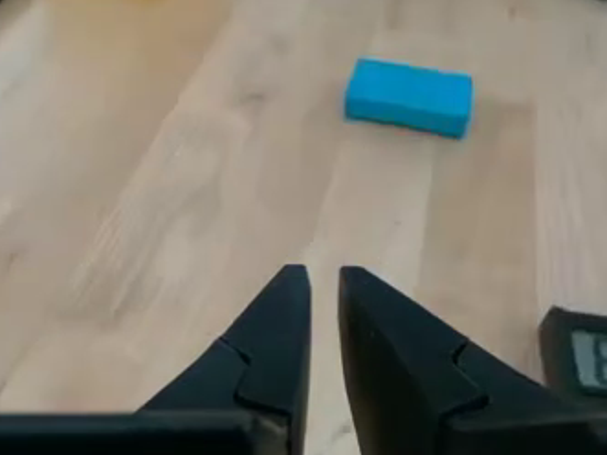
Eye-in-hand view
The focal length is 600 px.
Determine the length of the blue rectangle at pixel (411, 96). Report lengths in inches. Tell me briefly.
The span of the blue rectangle at pixel (411, 96) along its longest direction is 2.4 inches.
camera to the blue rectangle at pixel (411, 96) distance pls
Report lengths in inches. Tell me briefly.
The blue rectangle at pixel (411, 96) is at a depth of 11.9 inches.
